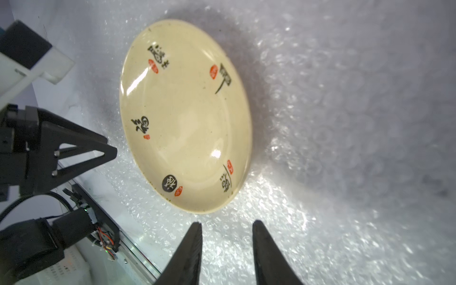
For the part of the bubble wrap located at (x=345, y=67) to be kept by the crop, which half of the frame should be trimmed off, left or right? left
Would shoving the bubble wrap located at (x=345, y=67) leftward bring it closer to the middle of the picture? yes
